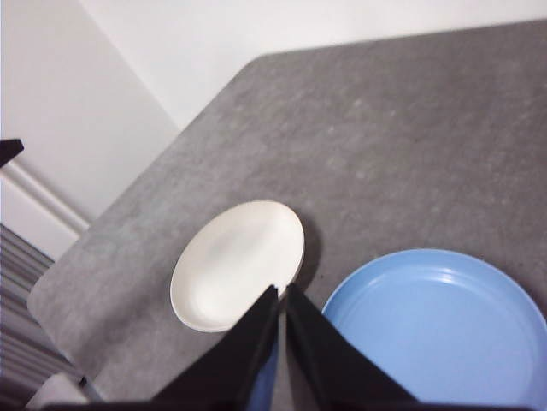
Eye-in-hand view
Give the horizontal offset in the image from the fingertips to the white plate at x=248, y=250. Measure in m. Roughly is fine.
left 0.04 metres
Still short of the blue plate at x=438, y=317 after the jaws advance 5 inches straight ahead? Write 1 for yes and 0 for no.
1
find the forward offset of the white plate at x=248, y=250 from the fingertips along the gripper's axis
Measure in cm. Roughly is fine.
~37 centimetres
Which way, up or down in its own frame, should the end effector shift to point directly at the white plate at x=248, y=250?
down
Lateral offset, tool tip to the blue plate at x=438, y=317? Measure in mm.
right 148 millimetres
